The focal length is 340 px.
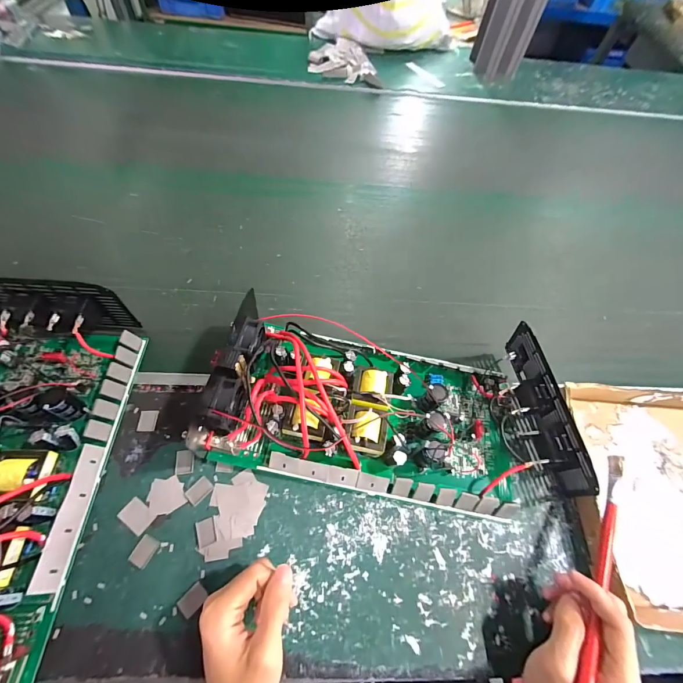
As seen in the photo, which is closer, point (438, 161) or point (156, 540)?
point (156, 540)

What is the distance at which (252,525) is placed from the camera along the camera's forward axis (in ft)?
1.123

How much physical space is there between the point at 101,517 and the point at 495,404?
0.449m

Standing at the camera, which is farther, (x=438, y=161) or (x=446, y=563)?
(x=438, y=161)

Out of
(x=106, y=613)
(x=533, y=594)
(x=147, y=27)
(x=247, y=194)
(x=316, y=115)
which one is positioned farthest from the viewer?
(x=147, y=27)

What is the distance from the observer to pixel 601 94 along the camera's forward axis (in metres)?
0.898

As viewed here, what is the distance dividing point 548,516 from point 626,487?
10.8 centimetres

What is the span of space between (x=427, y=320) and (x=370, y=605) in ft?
1.230

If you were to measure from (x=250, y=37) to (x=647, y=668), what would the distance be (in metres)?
1.444

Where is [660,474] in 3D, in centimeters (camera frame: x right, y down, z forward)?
(38.0, 15.9, 39.9)

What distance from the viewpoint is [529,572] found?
342 millimetres

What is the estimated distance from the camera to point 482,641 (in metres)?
0.310

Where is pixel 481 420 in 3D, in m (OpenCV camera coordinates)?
(0.170, 0.096, 0.406)

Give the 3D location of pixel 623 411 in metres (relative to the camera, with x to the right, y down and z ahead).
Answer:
(0.369, 0.092, 0.439)

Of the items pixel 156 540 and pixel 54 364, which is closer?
pixel 156 540

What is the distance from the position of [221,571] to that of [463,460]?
0.911 ft

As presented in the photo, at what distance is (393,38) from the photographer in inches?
36.43

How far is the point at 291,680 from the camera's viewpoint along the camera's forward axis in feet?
0.948

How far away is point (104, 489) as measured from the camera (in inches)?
13.73

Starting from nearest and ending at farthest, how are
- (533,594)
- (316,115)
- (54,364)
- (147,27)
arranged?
1. (533,594)
2. (54,364)
3. (316,115)
4. (147,27)

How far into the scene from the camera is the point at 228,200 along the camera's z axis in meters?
0.684

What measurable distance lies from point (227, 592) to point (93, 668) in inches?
5.92

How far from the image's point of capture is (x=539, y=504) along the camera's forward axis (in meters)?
0.376
